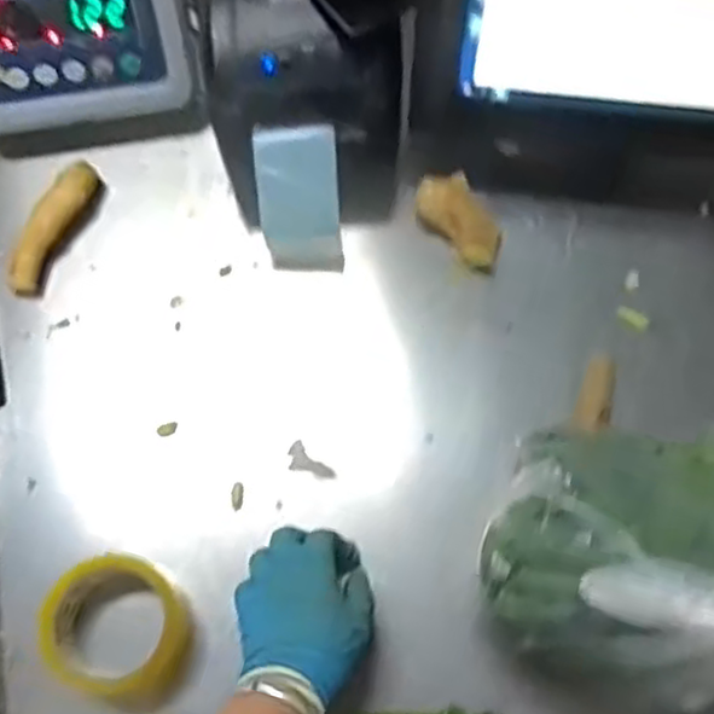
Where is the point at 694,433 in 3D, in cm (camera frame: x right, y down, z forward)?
(26.4, 5.9, 65.7)

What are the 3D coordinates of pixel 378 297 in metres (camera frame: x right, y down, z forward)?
(0.019, -0.049, 0.729)

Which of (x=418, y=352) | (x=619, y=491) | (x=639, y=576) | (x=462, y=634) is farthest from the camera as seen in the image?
(x=418, y=352)

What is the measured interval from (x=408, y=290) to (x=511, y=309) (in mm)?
88

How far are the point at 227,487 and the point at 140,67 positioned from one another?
0.357 metres

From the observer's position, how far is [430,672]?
25.04 inches

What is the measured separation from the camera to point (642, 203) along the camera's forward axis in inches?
29.97

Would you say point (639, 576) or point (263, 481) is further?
point (263, 481)

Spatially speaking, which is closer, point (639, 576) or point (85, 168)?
point (639, 576)

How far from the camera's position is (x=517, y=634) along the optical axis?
22.00 inches

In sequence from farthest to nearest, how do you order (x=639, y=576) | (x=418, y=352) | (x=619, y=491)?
(x=418, y=352) > (x=619, y=491) > (x=639, y=576)

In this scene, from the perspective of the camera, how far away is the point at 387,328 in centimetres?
71.9

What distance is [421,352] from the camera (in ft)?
2.323

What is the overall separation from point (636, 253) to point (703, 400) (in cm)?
14.6

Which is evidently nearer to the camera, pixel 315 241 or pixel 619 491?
pixel 619 491

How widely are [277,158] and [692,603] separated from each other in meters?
0.440

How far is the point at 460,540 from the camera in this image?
659 mm

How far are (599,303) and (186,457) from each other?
366mm

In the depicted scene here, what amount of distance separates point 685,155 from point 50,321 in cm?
54.9

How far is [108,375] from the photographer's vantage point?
704 millimetres

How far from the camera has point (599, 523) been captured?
514 millimetres

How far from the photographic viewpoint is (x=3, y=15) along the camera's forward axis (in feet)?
2.324

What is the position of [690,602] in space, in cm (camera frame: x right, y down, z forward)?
(18.2, 13.3, 45.0)
